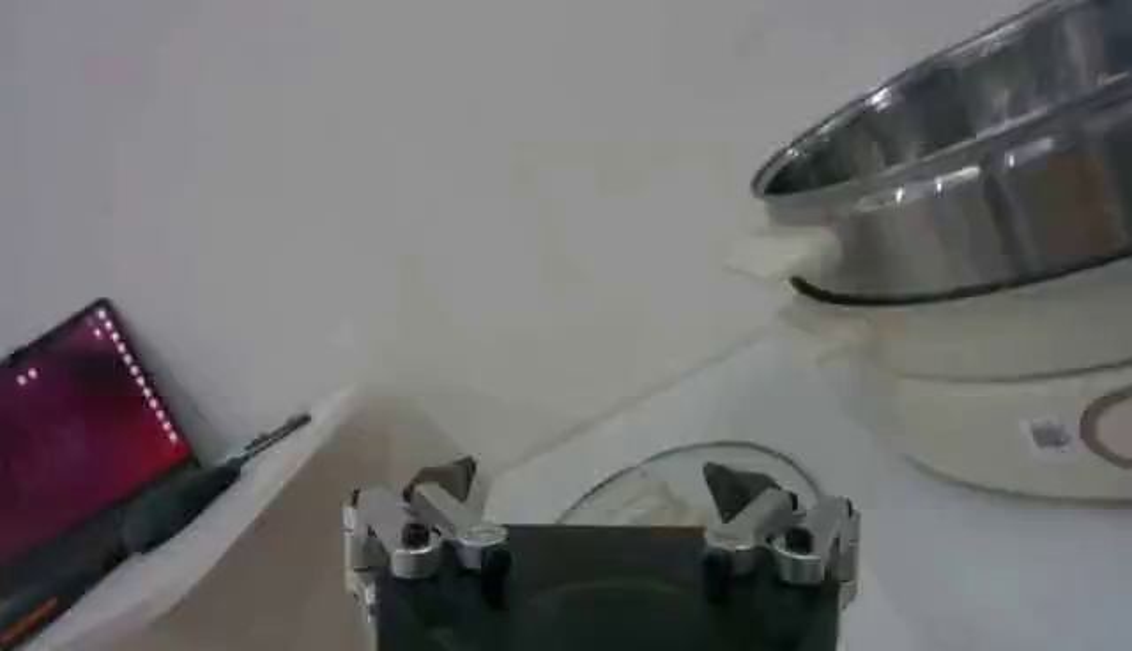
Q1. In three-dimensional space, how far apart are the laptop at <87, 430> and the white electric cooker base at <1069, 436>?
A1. About 97.3 centimetres.

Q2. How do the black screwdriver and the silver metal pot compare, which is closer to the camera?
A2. The silver metal pot.

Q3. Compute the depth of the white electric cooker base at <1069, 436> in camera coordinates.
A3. About 30.0 centimetres.

